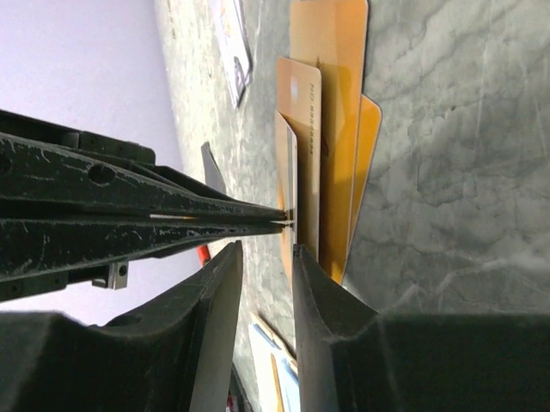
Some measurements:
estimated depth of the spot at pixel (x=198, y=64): 37.9 centimetres
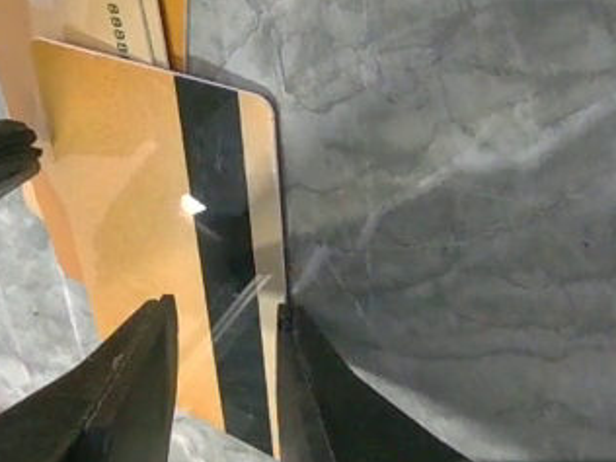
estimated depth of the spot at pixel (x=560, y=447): 12.4 centimetres
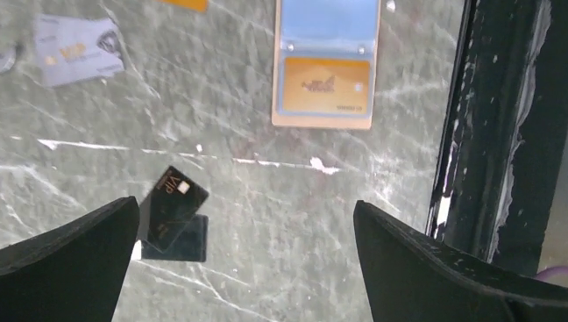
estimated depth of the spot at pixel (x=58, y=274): 8.8 centimetres
